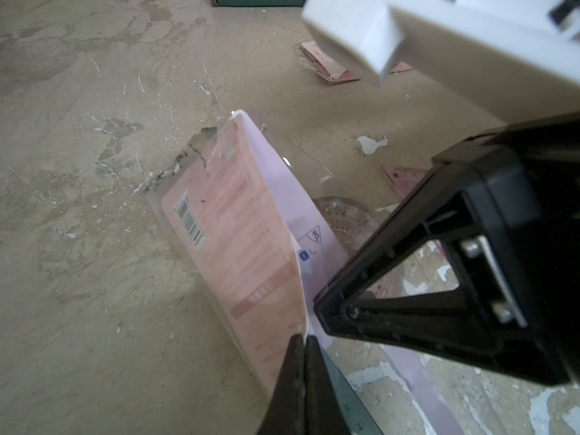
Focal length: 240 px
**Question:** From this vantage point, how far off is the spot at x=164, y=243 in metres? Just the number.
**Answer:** 0.178

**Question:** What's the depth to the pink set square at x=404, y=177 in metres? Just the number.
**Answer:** 0.212

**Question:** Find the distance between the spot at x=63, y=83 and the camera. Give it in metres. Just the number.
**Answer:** 0.239

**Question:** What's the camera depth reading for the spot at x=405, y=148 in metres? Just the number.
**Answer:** 0.226

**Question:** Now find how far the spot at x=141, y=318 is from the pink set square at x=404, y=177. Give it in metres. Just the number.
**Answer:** 0.222

